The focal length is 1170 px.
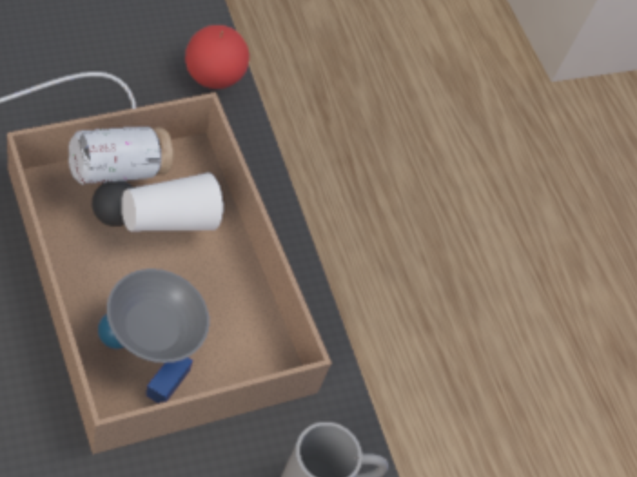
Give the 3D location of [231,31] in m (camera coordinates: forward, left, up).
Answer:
(1.485, 0.111, 0.265)

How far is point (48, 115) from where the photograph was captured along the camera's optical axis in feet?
4.75

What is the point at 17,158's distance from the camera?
1.31m

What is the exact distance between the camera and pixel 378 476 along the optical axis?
4.043 ft

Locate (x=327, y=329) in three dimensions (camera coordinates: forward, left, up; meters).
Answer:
(1.364, -0.010, -0.105)

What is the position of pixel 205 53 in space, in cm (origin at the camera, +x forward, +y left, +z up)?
(146.4, 14.2, 23.4)

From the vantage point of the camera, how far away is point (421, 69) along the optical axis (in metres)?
2.47

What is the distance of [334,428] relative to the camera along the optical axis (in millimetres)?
1201

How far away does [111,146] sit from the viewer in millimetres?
1311

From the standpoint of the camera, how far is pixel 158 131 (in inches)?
53.39

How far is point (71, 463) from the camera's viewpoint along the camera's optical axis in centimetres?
121.6

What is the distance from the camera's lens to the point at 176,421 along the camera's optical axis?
1.24 meters
